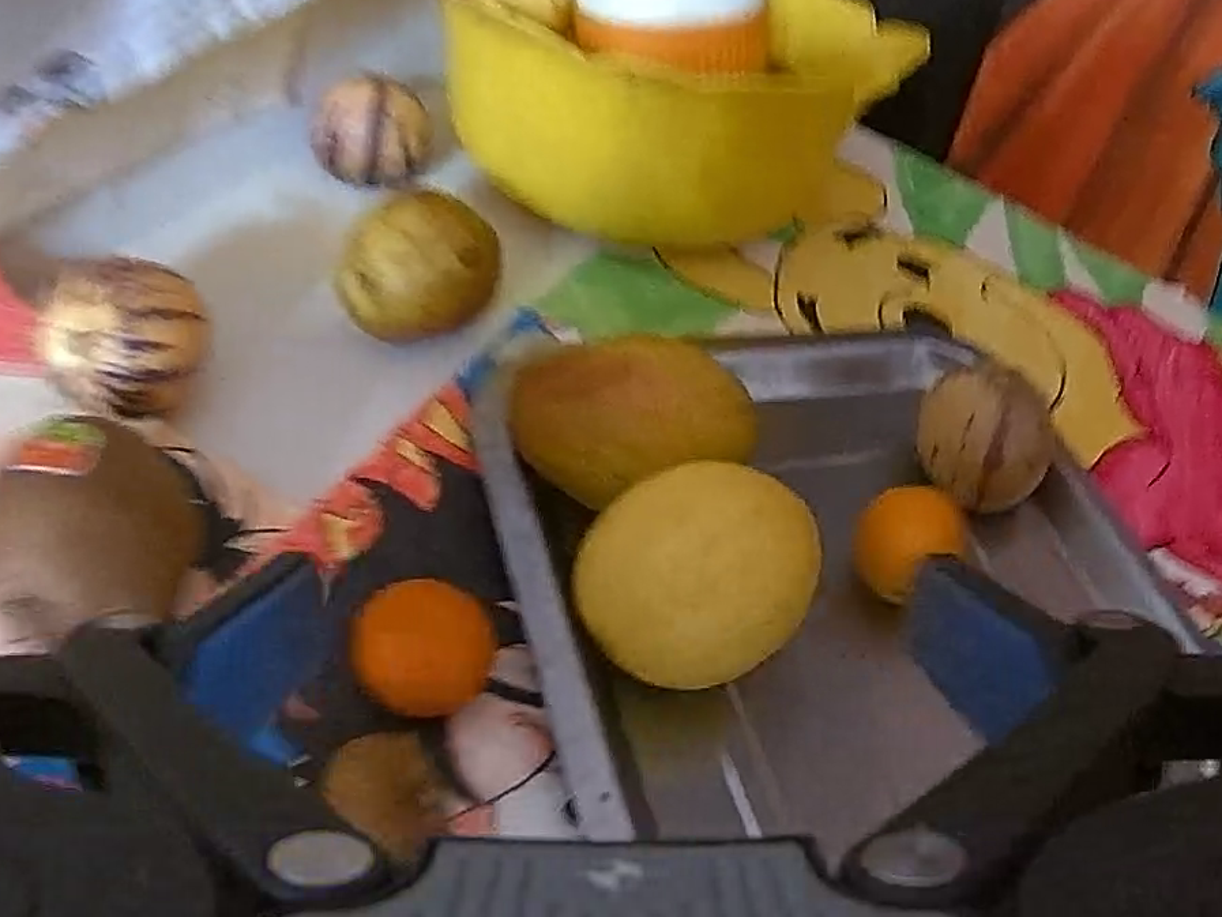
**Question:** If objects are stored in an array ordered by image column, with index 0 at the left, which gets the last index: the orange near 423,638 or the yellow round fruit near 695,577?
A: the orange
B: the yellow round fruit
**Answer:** B: the yellow round fruit

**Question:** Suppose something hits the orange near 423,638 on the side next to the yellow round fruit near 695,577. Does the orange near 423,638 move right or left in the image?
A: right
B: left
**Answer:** B: left

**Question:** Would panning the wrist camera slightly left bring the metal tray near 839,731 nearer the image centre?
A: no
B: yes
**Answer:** A: no

